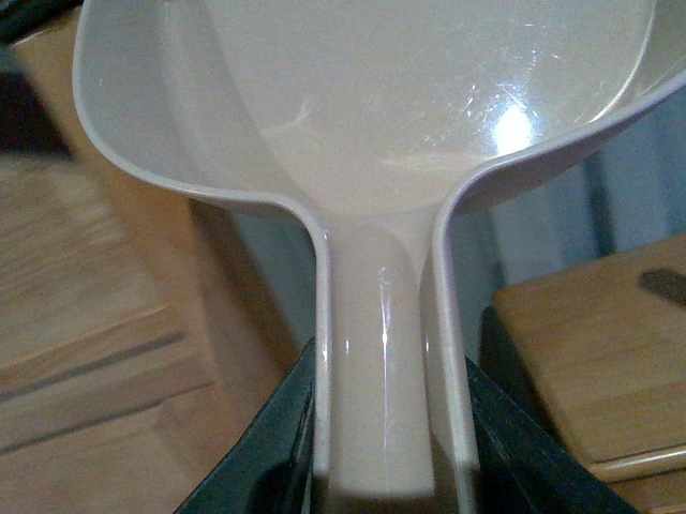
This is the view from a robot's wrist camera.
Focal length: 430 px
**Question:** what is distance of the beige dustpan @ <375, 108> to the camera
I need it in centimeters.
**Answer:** It's 17.7 centimeters away.

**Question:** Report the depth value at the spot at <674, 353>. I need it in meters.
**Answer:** Approximately 0.525 meters.

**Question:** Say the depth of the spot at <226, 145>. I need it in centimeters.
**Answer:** Roughly 19.0 centimeters from the viewpoint.

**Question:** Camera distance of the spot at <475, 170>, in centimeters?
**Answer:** The depth is 8.4 centimeters.

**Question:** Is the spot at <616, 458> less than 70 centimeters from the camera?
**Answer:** Yes

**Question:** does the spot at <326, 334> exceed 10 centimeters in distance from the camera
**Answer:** No

